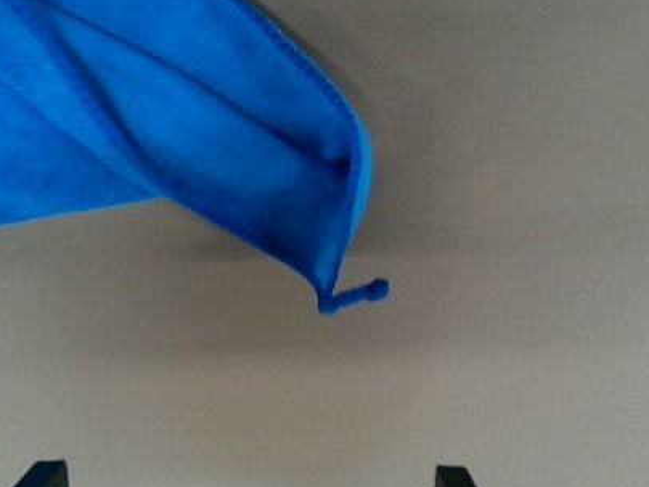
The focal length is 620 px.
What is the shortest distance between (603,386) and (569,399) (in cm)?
1.9

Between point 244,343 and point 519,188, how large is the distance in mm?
152

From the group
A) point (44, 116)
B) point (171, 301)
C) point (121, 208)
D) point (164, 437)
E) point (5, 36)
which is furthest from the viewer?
point (164, 437)

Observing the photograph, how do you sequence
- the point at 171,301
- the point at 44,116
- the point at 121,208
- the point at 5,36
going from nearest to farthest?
the point at 5,36
the point at 44,116
the point at 121,208
the point at 171,301

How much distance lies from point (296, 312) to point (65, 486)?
170 millimetres

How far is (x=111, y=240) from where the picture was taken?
0.278 meters

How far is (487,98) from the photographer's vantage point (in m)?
0.248

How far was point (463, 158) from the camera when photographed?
0.859 ft

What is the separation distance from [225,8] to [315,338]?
6.51 inches

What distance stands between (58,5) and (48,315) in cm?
15.2

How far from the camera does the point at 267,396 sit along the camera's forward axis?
1.112ft

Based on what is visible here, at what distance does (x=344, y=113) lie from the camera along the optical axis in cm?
23.7

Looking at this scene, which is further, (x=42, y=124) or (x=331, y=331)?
(x=331, y=331)

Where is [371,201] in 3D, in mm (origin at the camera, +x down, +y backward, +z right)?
(-18, -272, 20)

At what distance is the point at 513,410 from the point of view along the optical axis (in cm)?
35.2

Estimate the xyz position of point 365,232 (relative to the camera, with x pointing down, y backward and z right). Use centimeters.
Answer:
(-0.5, -28.1, 1.8)

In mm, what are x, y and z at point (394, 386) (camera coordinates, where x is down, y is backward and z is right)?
(78, -338, 37)

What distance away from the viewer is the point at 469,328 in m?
0.316

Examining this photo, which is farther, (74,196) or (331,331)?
(331,331)

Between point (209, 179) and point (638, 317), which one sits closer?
point (209, 179)

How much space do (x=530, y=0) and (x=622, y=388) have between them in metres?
0.222

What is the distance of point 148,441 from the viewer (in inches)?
14.06

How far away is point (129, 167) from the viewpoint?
247 mm
